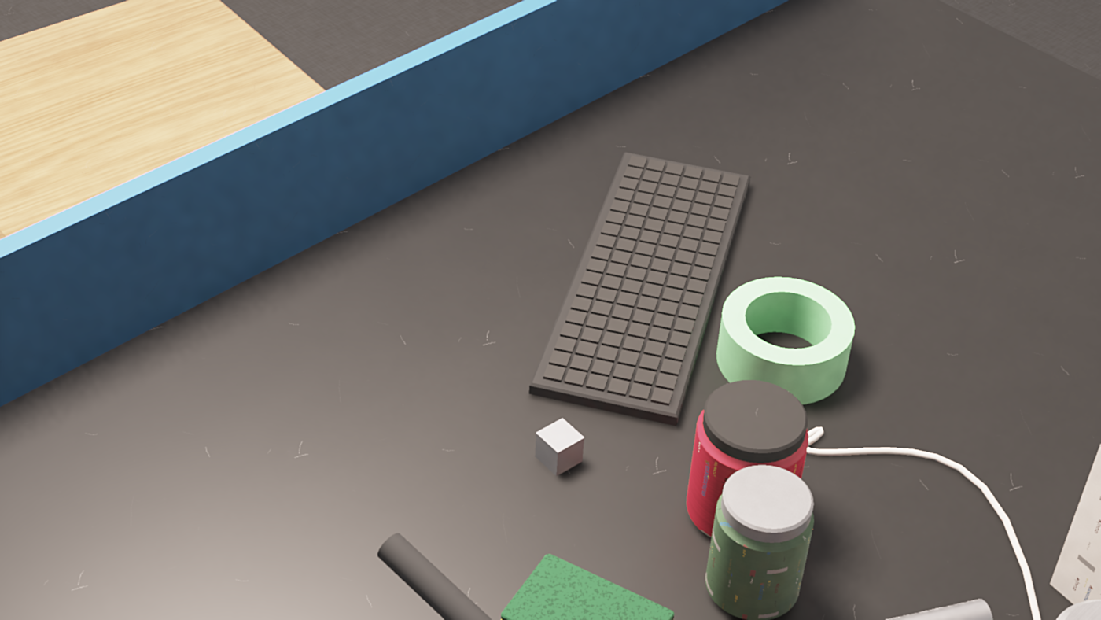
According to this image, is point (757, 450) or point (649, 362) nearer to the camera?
point (757, 450)

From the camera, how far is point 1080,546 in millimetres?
1289

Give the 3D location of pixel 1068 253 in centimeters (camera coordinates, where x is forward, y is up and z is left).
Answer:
(165.1, 5.4, -50.2)

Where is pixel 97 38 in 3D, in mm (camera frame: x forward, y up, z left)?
(2121, 337, 563)

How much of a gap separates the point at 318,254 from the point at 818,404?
486 mm

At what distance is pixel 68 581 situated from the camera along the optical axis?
4.252 ft

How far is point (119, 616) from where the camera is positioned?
1.27m

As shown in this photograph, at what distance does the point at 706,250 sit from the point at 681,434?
0.23 meters

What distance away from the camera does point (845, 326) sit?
4.865ft

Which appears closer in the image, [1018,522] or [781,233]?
[1018,522]

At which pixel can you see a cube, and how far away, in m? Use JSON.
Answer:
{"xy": [559, 447], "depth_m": 1.386}

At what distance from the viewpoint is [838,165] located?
174.5 cm

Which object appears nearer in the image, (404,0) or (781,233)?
(781,233)

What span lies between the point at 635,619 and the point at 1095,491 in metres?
0.35

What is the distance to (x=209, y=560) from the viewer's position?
1317mm

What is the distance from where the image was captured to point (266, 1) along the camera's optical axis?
307.6 cm

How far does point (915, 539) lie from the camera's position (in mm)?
1365

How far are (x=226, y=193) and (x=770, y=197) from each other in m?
0.54
